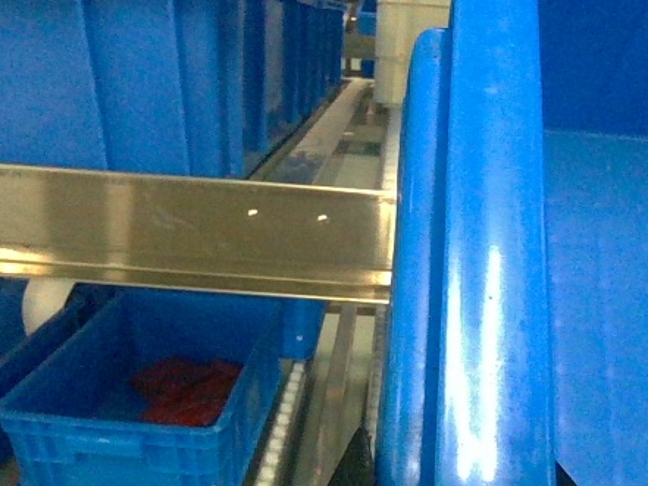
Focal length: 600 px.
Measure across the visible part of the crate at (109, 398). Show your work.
Physical span ≈ 39.0 cm
Opposite edges: (12, 392), (270, 409)
Apparent span = √((270 − 12)² + (409 − 392)²) = 259 px
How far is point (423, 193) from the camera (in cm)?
9.7
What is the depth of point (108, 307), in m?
1.068
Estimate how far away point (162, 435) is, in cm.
79.6
